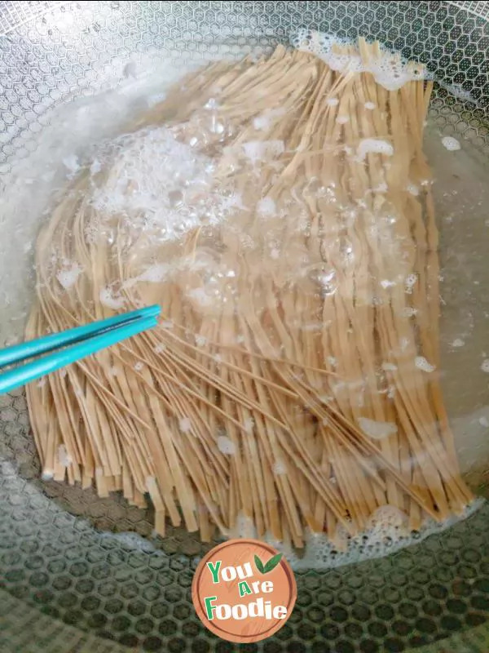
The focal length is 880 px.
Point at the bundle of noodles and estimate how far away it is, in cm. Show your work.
Location: (258, 304)
Edge pixels: (226, 533), (283, 47)
Apparent size = √((283 − 226)² + (533 − 47)²) = 489 px
Real size ≈ 22.0 cm
Distance from the camera = focal length × real size ÷ apparent size = 880 × 22.0 ÷ 489 = 39.6 cm
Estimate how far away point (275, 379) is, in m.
0.38
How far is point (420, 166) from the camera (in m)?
0.43
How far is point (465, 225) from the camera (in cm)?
42.1
